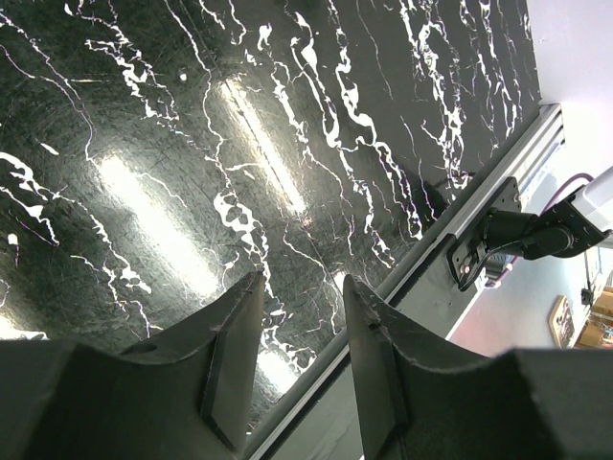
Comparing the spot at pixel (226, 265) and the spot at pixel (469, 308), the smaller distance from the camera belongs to the spot at pixel (226, 265).
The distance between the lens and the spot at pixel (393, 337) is 84 mm.
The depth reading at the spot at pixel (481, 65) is 505 mm.
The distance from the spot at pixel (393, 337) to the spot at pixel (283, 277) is 272 mm.
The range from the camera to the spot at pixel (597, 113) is 650 mm.
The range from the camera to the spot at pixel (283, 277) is 351 mm.
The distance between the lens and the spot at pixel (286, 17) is 317 mm.
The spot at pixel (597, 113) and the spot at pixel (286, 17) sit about 624 mm from each other.
